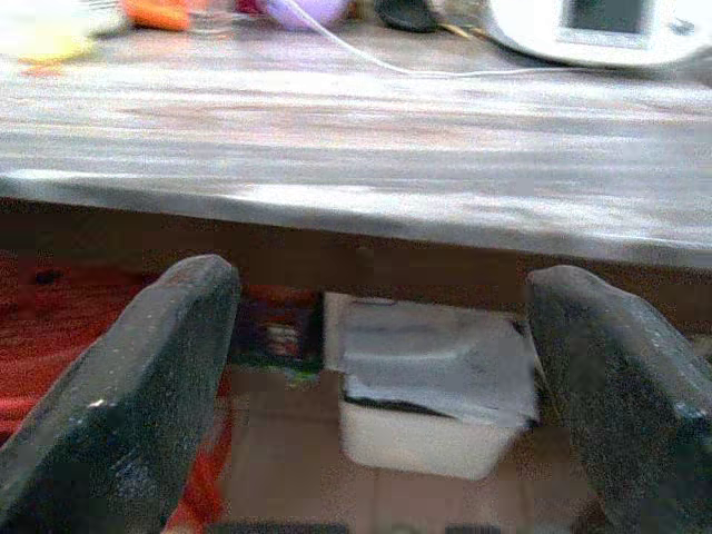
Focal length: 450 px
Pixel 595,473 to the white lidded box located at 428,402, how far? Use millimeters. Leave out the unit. 699
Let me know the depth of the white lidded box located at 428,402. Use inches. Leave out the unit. 29.3
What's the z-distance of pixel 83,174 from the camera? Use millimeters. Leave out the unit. 283
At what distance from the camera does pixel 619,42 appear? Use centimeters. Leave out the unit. 55.1
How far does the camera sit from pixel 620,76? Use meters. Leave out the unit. 0.575
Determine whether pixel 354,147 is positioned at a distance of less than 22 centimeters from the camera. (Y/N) N
